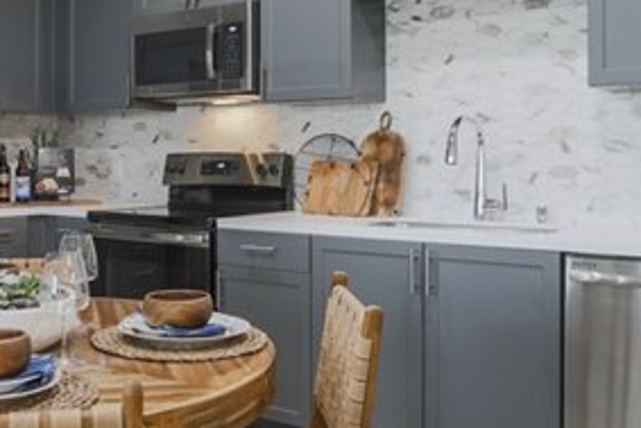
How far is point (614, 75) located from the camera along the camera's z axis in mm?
3161

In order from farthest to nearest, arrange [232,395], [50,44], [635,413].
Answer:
[50,44] → [635,413] → [232,395]

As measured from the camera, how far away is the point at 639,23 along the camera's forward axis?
3.10 metres

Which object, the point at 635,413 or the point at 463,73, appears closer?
the point at 635,413

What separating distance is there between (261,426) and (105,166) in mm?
1871

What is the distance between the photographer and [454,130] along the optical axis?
3687 millimetres

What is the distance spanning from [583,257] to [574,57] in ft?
3.17

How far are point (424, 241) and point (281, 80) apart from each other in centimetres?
110

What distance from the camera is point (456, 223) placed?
3.72 metres

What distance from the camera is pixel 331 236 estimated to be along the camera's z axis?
3.31 metres

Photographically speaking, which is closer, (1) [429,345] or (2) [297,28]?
(1) [429,345]

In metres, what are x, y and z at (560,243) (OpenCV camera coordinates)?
(0.74, 0.09, 2.94)

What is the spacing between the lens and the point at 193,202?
4325mm

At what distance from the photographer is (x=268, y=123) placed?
167 inches

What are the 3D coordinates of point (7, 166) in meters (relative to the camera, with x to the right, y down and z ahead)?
(-1.68, -0.25, 4.57)

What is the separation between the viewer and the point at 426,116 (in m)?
3.83

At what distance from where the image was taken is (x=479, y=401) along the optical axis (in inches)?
122

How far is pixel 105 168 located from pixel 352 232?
2038mm

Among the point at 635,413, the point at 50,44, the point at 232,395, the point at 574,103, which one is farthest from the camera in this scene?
the point at 50,44

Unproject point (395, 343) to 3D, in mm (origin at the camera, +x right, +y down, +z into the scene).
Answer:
(254, 454, 3241)

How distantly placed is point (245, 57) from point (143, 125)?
1.04m

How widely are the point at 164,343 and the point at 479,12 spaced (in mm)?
2439

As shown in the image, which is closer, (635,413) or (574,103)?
(635,413)
